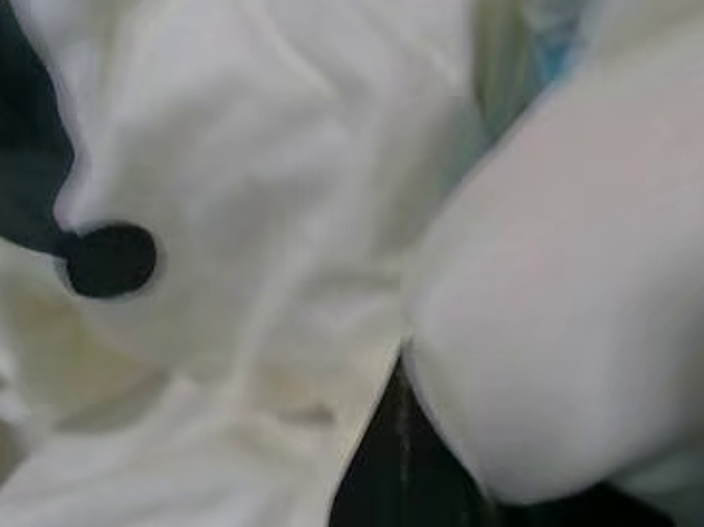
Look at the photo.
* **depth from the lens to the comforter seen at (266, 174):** 0.093 metres.
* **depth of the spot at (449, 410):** 0.069 metres.
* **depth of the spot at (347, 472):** 0.071 metres.
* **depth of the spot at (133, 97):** 0.093 metres.
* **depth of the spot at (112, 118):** 0.094 metres.
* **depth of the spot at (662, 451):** 0.064 metres.
